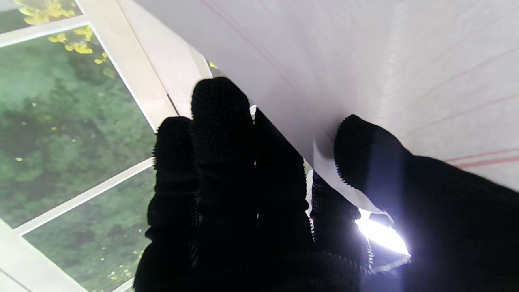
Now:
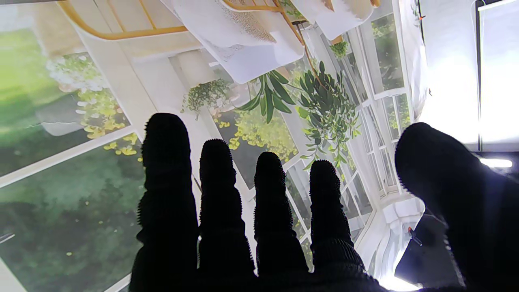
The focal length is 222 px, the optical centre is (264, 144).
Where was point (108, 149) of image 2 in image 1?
[55, 42]
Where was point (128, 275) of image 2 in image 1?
[92, 188]
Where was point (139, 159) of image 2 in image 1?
[97, 60]
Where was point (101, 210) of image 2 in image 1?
[53, 115]
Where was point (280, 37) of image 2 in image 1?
out of view
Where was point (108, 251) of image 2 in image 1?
[66, 161]
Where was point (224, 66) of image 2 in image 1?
out of view
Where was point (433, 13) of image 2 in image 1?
out of view
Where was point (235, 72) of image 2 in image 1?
out of view
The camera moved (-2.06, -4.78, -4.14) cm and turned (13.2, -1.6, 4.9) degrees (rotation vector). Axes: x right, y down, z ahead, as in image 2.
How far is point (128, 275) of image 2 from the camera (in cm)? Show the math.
Same point in image 1: (92, 188)
Lens distortion: small
With the camera's turn undone = (92, 188) rotated by (-13.2, 1.6, -4.9) degrees = (95, 259)
Disparity in x = 95 - 128 = -33 px
Pixels from centre = 95 - 264 = -169 px
Depth = (focal length * move right - pixels from centre * move ahead) / disparity = (222 * (-2.06) - (-169) * (-4.14)) / (-33) = (-457.32 - 699.66) / (-33) = -1156.98 / (-33) = 35.1 cm
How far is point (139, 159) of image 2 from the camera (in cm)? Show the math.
Same point in image 1: (97, 60)
Lens distortion: small
With the camera's turn undone = (97, 60) rotated by (-13.2, 1.6, -4.9) degrees = (110, 129)
Disparity in y = 129 - 159 = -30 px
Pixels from centre = 129 - 144 = -15 px
Depth = (focal length * move down - pixels from centre * move ahead) / disparity = (222 * (-4.78) - (-15) * (-4.14)) / (-30) = (-1061.16 - 62.1) / (-30) = -1123.26 / (-30) = 37.4 cm
